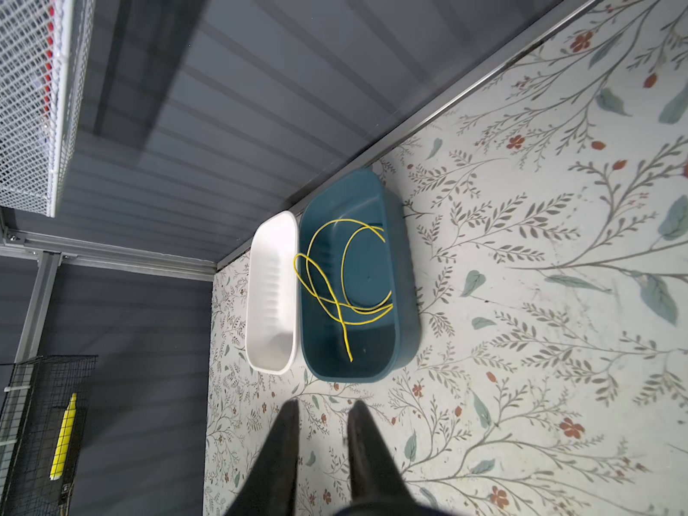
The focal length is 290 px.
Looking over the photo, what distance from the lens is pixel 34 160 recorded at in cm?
24.2

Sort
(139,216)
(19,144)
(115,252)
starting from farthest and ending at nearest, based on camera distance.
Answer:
(115,252), (139,216), (19,144)

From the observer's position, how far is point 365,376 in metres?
0.321

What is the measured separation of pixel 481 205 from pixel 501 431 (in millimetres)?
209

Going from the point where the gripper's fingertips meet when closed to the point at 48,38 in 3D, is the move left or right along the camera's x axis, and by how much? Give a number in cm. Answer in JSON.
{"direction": "left", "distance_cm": 18.4}

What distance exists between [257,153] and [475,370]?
0.418m

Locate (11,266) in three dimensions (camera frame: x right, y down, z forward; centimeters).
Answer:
(-72.9, 1.8, 58.3)

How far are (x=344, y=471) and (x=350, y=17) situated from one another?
0.518 meters

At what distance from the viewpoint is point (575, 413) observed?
0.250 metres

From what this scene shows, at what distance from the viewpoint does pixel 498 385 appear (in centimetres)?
29.0

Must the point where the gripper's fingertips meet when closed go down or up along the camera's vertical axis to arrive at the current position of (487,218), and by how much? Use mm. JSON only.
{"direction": "up", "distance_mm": 88}

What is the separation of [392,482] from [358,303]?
362 millimetres

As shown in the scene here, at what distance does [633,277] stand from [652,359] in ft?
0.181

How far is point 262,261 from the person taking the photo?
56.4 centimetres

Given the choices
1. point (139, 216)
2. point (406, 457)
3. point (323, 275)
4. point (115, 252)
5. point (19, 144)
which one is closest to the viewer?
point (19, 144)

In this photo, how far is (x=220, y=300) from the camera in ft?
2.545

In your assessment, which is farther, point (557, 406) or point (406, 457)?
point (406, 457)

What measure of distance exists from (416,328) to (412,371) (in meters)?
0.055

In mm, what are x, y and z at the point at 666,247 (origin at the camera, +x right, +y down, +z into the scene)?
(234, -7, 229)

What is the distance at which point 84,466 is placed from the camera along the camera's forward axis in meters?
0.588

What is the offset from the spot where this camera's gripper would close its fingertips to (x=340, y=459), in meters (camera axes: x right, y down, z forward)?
(0.001, 0.214, 0.315)

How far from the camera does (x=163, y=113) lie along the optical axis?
37.1 centimetres

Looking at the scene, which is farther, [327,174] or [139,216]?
[139,216]

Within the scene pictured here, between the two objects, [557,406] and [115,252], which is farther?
[115,252]

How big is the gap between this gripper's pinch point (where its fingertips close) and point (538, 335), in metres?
0.255

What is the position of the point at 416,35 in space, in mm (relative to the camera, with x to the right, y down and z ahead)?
(80, -234, 326)

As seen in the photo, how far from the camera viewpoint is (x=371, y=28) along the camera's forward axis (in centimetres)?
31.1
